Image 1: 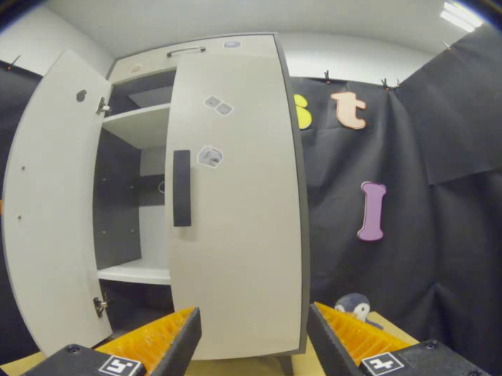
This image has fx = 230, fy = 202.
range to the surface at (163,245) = 68.8 centimetres
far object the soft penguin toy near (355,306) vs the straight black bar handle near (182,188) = The soft penguin toy
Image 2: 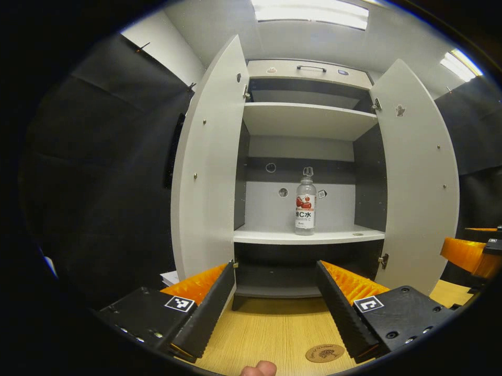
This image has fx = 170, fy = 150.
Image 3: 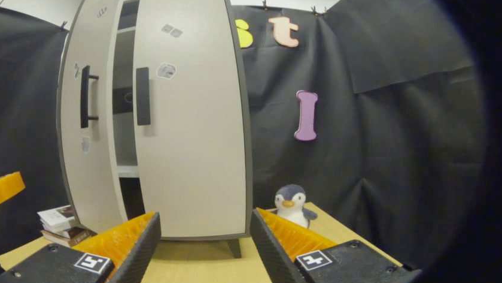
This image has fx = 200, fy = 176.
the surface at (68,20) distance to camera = 53.3 centimetres
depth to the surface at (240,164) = 43.2 centimetres
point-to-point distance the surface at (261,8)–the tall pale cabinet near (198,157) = 118.5 centimetres
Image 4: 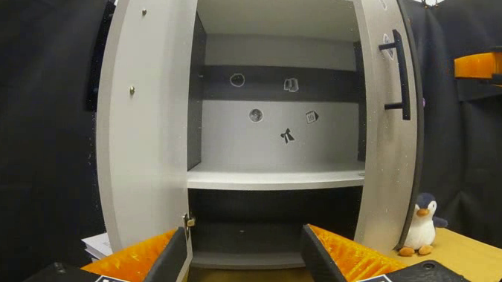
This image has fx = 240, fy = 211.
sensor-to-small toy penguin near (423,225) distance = 52.9 centimetres
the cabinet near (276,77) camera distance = 66.1 centimetres
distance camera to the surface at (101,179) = 17.1 centimetres
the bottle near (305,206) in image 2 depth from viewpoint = 44.9 centimetres
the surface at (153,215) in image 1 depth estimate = 70.5 centimetres
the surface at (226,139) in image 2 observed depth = 34.8 centimetres
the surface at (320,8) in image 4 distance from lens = 45.8 centimetres
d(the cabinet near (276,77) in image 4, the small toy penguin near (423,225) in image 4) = 67.8 centimetres
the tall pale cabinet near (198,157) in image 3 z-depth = 40.9 centimetres
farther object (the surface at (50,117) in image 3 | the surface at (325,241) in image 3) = The surface at (50,117) in image 3
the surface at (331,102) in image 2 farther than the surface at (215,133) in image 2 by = 27.0 centimetres
